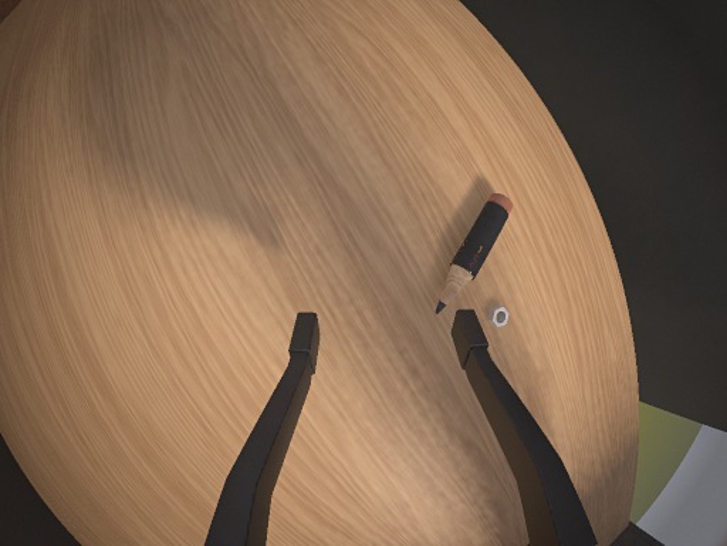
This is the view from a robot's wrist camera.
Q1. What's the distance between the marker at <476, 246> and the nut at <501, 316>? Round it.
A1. 6cm

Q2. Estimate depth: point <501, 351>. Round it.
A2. 19cm

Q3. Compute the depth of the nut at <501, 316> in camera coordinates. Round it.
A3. 19cm

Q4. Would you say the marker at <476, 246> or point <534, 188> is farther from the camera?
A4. point <534, 188>

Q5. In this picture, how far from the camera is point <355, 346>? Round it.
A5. 18cm

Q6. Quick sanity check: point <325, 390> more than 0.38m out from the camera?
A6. no

